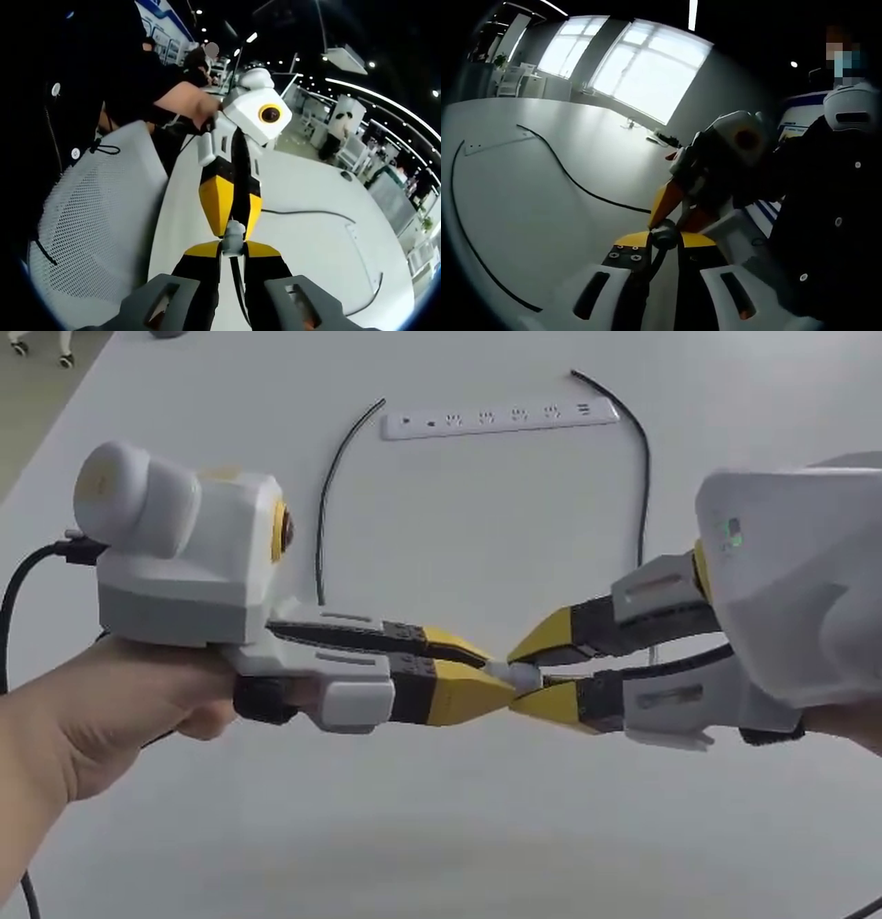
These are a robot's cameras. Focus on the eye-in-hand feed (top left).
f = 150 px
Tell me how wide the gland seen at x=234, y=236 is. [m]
0.016 m
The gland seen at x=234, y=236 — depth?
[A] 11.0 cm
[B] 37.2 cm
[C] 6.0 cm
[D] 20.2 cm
[A] 11.0 cm
